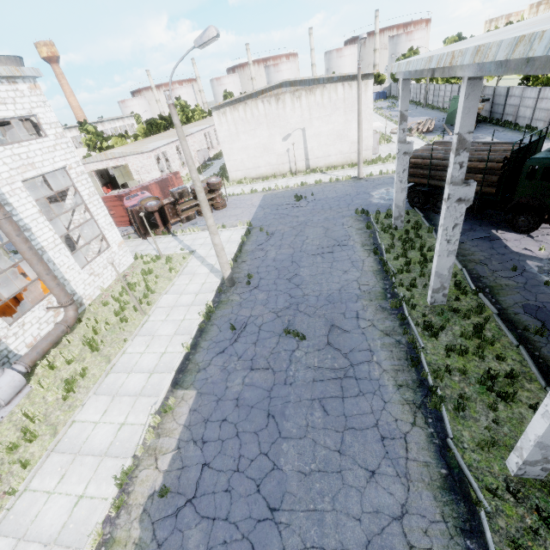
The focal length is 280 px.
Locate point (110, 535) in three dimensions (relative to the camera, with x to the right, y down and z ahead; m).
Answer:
(-4.07, 6.45, 6.80)

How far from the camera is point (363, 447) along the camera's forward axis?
7402 millimetres

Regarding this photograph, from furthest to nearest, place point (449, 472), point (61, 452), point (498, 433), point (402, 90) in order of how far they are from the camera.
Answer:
point (402, 90)
point (61, 452)
point (498, 433)
point (449, 472)

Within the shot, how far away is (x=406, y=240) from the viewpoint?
1509cm

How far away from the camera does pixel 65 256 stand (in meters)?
14.9

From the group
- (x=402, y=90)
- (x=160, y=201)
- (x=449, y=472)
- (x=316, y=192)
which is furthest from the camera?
(x=316, y=192)

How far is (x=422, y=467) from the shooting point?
681 centimetres

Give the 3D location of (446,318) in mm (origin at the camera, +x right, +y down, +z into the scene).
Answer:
(6536, 1655, 10484)

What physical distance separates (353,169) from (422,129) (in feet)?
52.9

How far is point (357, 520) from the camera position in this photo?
6.21 m

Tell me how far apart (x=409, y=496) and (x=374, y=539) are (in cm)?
121

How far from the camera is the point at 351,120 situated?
92.1ft

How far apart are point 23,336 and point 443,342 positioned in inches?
698

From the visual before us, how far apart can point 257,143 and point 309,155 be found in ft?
19.6

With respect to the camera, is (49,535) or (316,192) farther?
(316,192)

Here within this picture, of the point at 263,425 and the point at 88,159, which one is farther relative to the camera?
the point at 88,159

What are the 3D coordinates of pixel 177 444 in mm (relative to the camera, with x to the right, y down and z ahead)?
(-2968, 5164, 8367)

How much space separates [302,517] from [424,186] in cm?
1846

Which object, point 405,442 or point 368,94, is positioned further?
point 368,94

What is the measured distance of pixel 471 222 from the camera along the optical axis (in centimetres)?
1594

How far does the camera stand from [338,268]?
1451 cm

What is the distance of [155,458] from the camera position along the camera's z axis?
8148 mm

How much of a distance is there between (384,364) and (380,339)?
1152 mm
